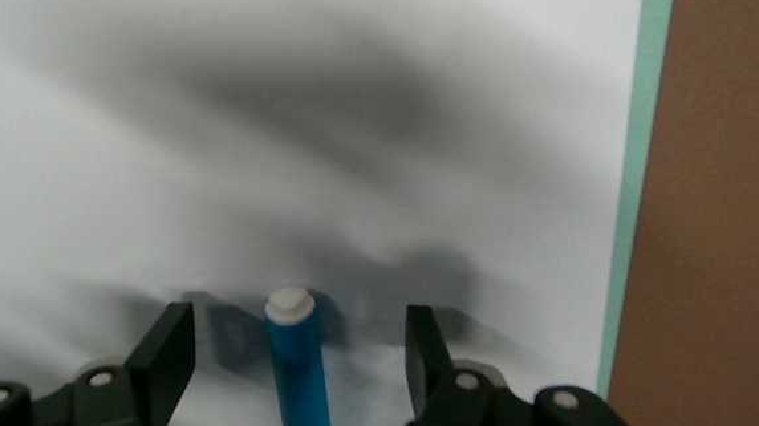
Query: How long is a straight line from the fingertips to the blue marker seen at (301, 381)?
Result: Approximately 16 mm.
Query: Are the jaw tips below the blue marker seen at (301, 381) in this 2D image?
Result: No.
